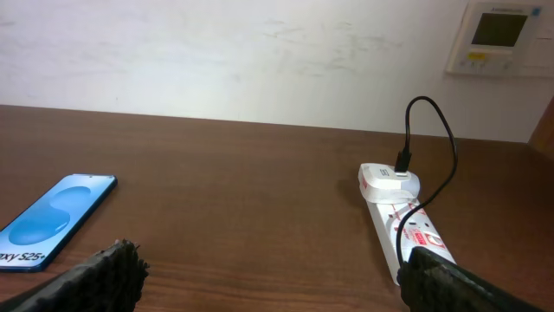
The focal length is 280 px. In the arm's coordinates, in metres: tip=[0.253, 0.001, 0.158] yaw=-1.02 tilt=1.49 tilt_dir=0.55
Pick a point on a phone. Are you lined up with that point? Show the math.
Phone: pixel (37, 234)
Where the gripper would land if it went straight down: below the picture
Error right in the picture ≈ -0.249 m
Error up in the picture ≈ 0.152 m
Picture right, in the arm's axes = (cos(yaw), sin(yaw)) = (cos(-1.02), sin(-1.02)) = (0.523, -0.852)
Picture up, in the arm's axes = (-sin(yaw), cos(yaw)) = (0.852, 0.523)
Move = error right × picture right + error up × picture up = -0.249 × (0.523, -0.852) + 0.152 × (0.852, 0.523) = (-0.001, 0.292) m
New position = tip + move = (0.253, 0.001) + (-0.001, 0.292) = (0.252, 0.293) m
Length of the move = √((-0.001)² + 0.292²) = 0.292 m
Lined up (within 0.02 m)? 0.292 ≥ 0.02, so no
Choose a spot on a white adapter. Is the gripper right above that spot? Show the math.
White adapter: pixel (389, 189)
Where the gripper would land if it went straight down: below the picture
Error right in the picture ≈ 0.146 m
Error up in the picture ≈ 0.217 m
Picture right, in the arm's axes = (cos(yaw), sin(yaw)) = (cos(-1.02), sin(-1.02)) = (0.523, -0.852)
Picture up, in the arm's axes = (-sin(yaw), cos(yaw)) = (0.852, 0.523)
Move = error right × picture right + error up × picture up = 0.146 × (0.523, -0.852) + 0.217 × (0.852, 0.523) = (0.261, -0.011) m
New position = tip + move = (0.253, 0.001) + (0.261, -0.011) = (0.514, -0.010) m
Length of the move = √(0.261² + (-0.011)²) = 0.261 m
Lined up (within 0.02 m)? 0.261 ≥ 0.02, so no
